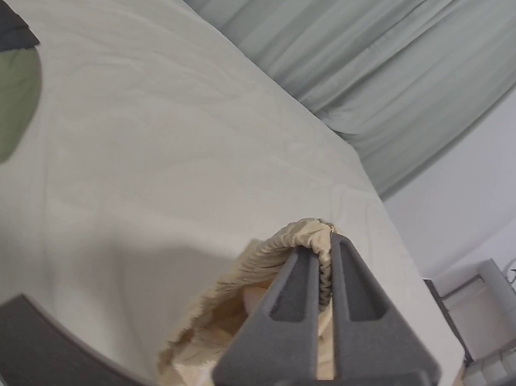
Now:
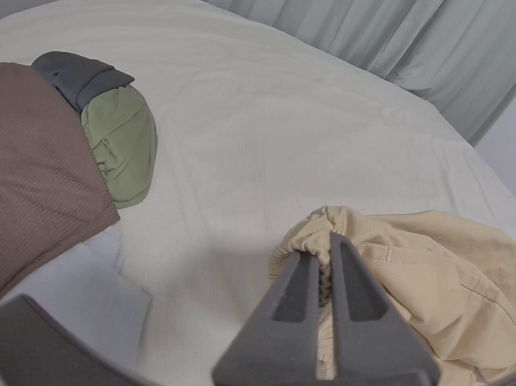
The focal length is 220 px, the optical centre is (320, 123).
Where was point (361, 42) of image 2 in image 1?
[301, 72]
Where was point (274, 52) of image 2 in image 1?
[202, 55]
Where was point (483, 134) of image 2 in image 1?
[398, 189]
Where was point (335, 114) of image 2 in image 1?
[230, 136]
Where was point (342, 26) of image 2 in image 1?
[286, 51]
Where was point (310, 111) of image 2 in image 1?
[202, 125]
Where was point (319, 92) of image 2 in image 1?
[226, 109]
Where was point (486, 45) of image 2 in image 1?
[420, 109]
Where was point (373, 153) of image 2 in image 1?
[252, 184]
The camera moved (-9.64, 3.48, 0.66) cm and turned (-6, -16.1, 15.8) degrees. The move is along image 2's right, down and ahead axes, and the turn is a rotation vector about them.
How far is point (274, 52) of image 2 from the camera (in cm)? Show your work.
Match in image 1: (202, 55)
Lens distortion: too large to triangulate
Depth by eye ~ 72.1 cm
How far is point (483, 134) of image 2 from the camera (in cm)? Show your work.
Match in image 1: (398, 189)
Lens distortion: too large to triangulate
Depth by eye ~ 175.7 cm
